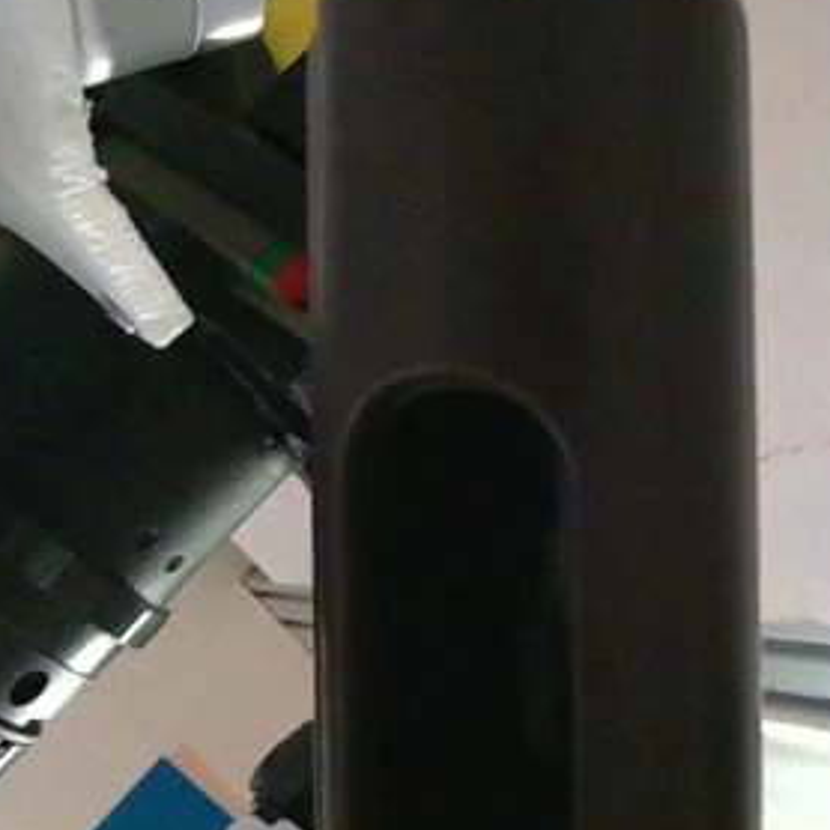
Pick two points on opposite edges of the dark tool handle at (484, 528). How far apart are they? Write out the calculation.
Real span ≈ 2.1 cm
Edge pixels: (317, 529), (753, 527)
Apparent span = √((753 − 317)² + (529 − 527)²) = 436 px
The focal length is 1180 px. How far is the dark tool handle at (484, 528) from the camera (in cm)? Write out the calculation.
Distance = focal length × real span / apparent span = 1180 × 2.1 / 436 = 5.7 cm
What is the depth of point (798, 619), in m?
0.369
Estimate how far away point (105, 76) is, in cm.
12.2
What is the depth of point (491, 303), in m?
0.053
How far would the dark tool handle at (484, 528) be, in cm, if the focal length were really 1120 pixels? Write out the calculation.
Distance = focal length × real span / apparent span = 1120 × 2.1 / 436 = 5.4 cm
